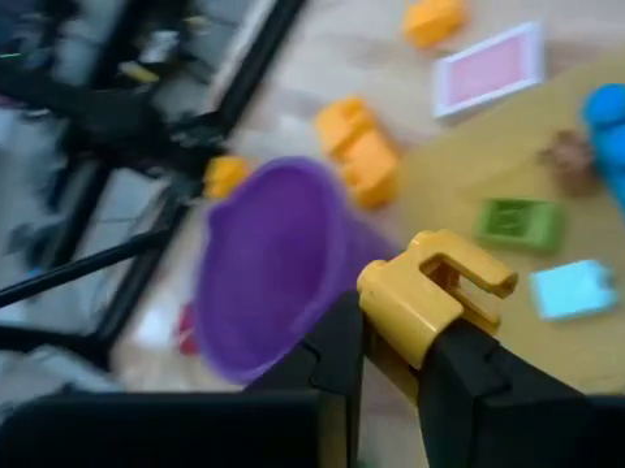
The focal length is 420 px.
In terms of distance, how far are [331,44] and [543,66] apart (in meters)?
0.316

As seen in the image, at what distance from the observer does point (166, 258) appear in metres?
0.726

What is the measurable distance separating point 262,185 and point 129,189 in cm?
84.2

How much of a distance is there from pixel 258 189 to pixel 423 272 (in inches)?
10.71

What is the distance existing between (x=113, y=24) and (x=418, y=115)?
823 mm

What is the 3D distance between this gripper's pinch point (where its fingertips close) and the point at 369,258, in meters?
0.175

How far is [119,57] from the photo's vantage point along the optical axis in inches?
38.34

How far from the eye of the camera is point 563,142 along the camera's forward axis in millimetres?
267

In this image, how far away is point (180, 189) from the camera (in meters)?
0.718

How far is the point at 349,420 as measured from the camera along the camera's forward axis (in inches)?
2.44

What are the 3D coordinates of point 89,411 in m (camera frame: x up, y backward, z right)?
(-0.015, -0.037, -0.019)

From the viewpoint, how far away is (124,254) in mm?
699

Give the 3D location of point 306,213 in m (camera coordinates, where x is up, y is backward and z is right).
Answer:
(0.017, -0.365, -0.004)

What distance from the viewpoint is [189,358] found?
0.581 meters

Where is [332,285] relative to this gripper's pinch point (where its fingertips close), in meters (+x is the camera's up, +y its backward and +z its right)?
(-0.011, -0.141, -0.007)

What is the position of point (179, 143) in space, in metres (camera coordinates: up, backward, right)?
(0.141, -0.679, -0.207)

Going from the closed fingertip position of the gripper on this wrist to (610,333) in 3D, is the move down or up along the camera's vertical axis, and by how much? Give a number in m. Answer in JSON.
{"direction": "down", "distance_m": 0.044}

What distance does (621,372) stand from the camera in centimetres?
24.0

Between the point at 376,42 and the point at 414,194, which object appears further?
the point at 376,42

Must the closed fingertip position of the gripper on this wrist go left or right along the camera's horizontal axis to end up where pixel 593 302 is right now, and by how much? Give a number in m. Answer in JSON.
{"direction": "right", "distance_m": 0.154}

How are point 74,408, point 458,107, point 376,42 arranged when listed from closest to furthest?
point 74,408 < point 458,107 < point 376,42

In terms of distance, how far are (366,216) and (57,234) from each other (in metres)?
0.867

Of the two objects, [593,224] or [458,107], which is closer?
[593,224]

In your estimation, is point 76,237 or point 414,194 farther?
point 76,237

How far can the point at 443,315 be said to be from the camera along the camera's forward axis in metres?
0.080

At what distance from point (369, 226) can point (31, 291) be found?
581 mm

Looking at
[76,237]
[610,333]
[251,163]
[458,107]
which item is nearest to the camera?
[610,333]
